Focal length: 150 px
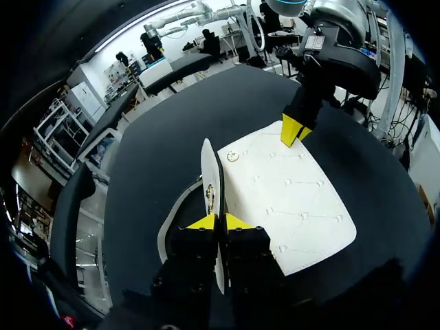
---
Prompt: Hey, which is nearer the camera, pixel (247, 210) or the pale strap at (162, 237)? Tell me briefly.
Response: pixel (247, 210)

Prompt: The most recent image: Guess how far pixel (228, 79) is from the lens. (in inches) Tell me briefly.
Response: Looks like 20.9 in.

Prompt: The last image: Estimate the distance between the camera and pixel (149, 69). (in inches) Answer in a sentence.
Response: That's 43.2 in.

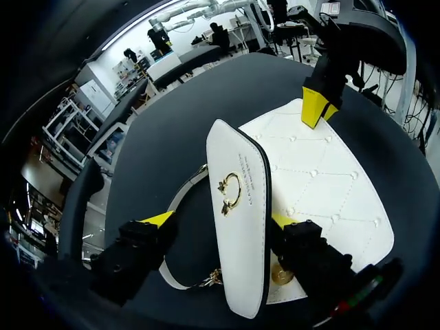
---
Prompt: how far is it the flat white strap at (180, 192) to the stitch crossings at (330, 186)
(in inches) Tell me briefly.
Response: approx 8.0 in

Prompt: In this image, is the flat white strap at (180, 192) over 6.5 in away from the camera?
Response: yes

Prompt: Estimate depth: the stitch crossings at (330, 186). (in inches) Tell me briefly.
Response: Looks like 3.8 in.

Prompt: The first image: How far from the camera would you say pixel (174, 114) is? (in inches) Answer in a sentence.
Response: The camera is 19.2 in from pixel (174, 114).

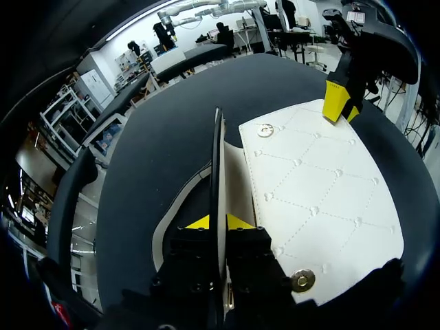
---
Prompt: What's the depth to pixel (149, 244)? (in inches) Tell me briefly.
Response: Somewhere near 6.7 in.

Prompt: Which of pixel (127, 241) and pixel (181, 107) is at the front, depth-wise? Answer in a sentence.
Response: It's pixel (127, 241).

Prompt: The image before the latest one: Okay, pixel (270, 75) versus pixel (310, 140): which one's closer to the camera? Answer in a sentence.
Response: Pixel (310, 140) is nearer.

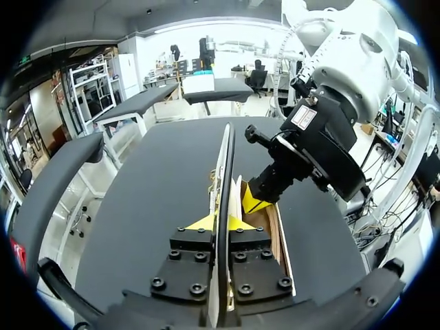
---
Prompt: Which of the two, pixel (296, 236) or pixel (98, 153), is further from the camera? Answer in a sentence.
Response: It would be pixel (98, 153).

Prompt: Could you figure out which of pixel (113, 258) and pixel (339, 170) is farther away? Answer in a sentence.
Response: Pixel (113, 258) is deeper.

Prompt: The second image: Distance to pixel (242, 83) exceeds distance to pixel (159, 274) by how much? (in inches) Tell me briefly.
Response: 8.1 in behind.

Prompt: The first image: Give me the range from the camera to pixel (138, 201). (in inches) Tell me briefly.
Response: About 11.6 in.

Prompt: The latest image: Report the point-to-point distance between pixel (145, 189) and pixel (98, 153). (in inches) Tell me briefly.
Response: Somewhere around 31.6 in.

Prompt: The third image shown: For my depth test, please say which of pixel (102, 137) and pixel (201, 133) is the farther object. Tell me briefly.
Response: pixel (102, 137)

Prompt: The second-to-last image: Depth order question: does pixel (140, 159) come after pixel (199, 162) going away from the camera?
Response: yes

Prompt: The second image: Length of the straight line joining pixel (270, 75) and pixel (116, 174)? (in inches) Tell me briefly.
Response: Approximately 21.9 in.

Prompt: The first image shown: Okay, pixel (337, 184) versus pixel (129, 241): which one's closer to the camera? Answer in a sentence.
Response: It looks like pixel (337, 184) is nearer.

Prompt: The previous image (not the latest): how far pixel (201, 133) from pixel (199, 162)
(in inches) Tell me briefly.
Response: roughly 2.8 in

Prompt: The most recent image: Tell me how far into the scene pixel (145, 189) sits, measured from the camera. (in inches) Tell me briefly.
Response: Somewhere near 15.2 in.

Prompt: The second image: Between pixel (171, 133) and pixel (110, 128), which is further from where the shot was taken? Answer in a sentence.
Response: Pixel (110, 128) sits farther back.

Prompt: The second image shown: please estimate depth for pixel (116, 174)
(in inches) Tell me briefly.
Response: Maybe 15.0 in.

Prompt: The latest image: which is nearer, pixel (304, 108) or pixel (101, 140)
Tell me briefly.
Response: Pixel (304, 108), I think.

